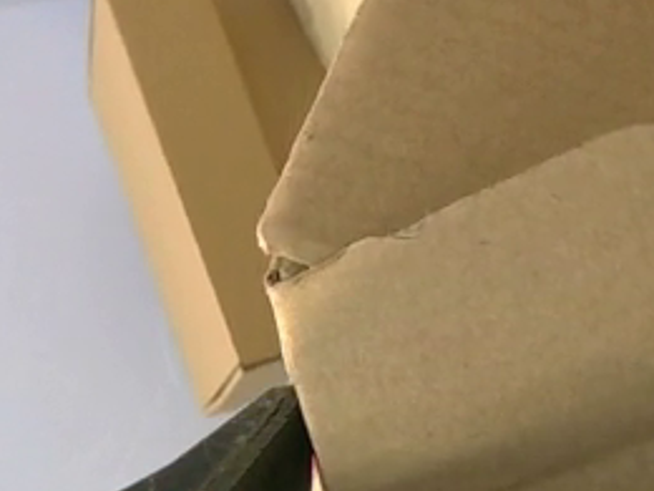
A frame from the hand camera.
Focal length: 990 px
> How far is the point at [272, 26] from the point at [627, 321] in centimeters? Answer in JSON.
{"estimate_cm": 59.6}
> Distance of the point at [627, 321] from the lens in centimeters? Answer in JSON.
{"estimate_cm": 10.6}
> I'm trying to tell which is farther from the camera, the point at [202, 51] or the point at [594, 46]. Answer in JSON.
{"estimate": "point at [202, 51]"}
> Need the farther of the point at [272, 26] and the point at [129, 343] from the camera. Answer in JSON.
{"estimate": "point at [129, 343]"}
> Measure the point at [594, 46] to the point at [496, 86], straight line. Give it in centimeters. Answer in JSON.
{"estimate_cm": 1.3}
> what is distance of the point at [343, 154] to the camera
Give it in centimeters. Answer in JSON.
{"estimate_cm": 11.6}
> How long would a straight line from the point at [343, 154] to the point at [202, 51] be in centimeters? Answer in JSON.
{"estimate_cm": 52.4}
